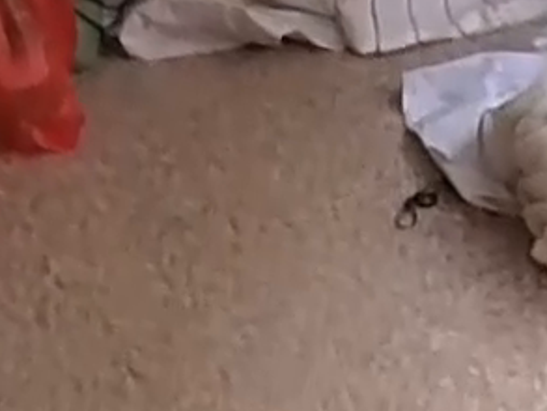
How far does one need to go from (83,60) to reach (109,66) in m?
0.037

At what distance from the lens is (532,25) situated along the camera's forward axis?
1.762 m

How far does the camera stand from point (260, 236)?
1471 mm

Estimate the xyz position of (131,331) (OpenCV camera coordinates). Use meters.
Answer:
(-0.150, 0.133, 1.366)

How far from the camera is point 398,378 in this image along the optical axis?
1.232m

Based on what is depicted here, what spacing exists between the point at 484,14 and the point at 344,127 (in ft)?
1.023

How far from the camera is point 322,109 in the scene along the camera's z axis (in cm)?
167.1

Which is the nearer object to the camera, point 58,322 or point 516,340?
point 516,340

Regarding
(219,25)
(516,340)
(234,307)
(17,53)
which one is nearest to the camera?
(516,340)

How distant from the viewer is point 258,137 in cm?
164.7

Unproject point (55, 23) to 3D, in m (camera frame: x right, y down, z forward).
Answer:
(-0.288, -0.240, 1.720)

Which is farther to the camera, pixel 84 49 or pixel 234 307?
pixel 84 49

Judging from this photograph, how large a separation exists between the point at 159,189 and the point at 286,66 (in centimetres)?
29.7

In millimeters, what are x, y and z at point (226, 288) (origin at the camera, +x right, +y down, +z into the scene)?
(-50, 90, 1395)

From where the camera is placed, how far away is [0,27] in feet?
5.425

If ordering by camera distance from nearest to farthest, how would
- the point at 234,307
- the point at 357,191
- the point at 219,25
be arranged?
1. the point at 234,307
2. the point at 357,191
3. the point at 219,25

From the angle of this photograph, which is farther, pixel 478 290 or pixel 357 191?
pixel 357 191

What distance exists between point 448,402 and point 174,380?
280 mm

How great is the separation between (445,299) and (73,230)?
1.573 feet

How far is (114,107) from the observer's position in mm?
1749

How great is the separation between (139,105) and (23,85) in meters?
0.160

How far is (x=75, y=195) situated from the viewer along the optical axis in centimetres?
162.5

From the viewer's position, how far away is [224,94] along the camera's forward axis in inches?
68.87
